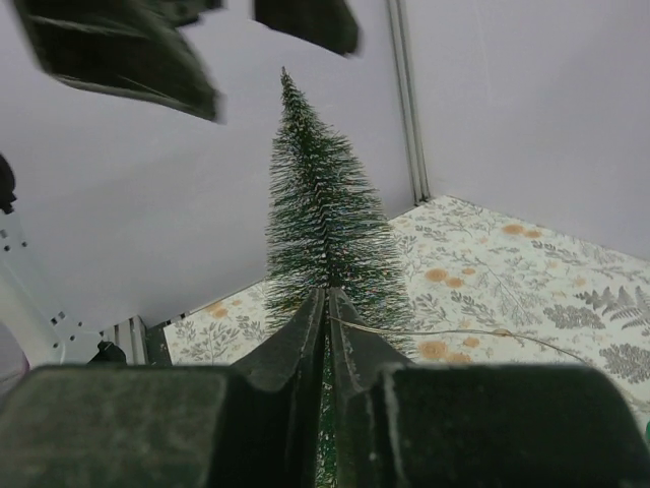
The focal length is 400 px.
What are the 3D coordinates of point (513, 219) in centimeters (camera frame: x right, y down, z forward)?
(37.7, -6.0, 81.0)

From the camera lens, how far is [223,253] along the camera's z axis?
860mm

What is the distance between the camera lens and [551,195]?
0.713 m

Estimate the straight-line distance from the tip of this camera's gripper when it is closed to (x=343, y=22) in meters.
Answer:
0.137

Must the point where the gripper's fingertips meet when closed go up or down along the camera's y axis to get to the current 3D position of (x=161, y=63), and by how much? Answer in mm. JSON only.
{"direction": "up", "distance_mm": 86}

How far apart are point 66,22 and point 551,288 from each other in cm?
65.5

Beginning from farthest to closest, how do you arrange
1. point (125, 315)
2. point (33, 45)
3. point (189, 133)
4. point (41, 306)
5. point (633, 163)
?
point (125, 315), point (189, 133), point (633, 163), point (41, 306), point (33, 45)

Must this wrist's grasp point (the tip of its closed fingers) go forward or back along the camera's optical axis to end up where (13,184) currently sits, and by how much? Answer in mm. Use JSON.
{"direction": "forward", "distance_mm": 256}

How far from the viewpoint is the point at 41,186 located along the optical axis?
671 mm

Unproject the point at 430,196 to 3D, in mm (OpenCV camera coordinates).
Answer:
(262, -134, 1033)

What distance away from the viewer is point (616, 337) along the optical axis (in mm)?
503

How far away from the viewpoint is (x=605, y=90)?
1.849 feet

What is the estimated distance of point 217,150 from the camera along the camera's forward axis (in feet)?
2.567

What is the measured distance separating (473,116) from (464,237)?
243 mm

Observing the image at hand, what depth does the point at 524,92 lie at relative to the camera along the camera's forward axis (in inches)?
26.47

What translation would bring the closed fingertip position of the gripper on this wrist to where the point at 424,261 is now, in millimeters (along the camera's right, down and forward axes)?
(181, 6, 602)

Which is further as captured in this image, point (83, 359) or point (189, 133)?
point (189, 133)

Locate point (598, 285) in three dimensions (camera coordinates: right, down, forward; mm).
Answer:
(404, 55, 590)

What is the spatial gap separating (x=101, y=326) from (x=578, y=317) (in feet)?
2.784

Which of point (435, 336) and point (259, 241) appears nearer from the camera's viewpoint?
point (435, 336)

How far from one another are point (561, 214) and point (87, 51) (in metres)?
0.756

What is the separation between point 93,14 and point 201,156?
2.149 feet

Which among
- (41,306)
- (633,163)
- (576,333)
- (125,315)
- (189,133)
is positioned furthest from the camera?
(125,315)

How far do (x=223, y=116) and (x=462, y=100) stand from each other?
47.6 centimetres

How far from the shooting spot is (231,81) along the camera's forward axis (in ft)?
2.464

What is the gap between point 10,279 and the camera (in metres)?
0.394

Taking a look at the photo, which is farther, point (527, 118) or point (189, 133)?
point (189, 133)
